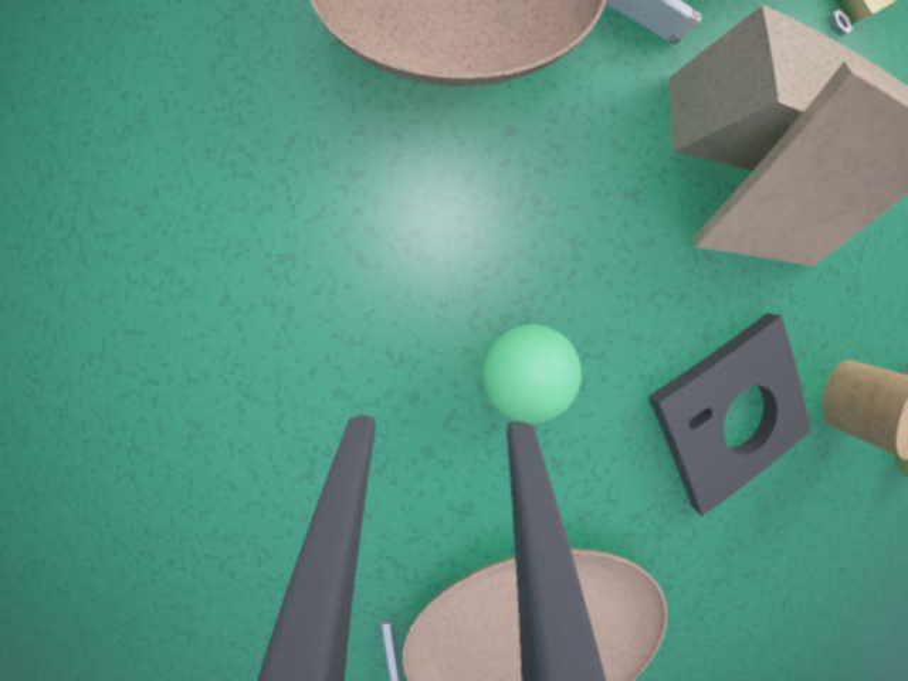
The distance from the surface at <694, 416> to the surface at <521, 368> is 10.0 centimeters.
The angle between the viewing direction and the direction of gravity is 8°.
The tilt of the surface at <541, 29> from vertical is 54°.
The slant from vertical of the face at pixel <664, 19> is 0°.
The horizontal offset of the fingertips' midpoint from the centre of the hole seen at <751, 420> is 16.2 centimeters.
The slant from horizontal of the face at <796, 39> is 0°.
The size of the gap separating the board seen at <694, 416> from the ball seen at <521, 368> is 4.6 centimeters.
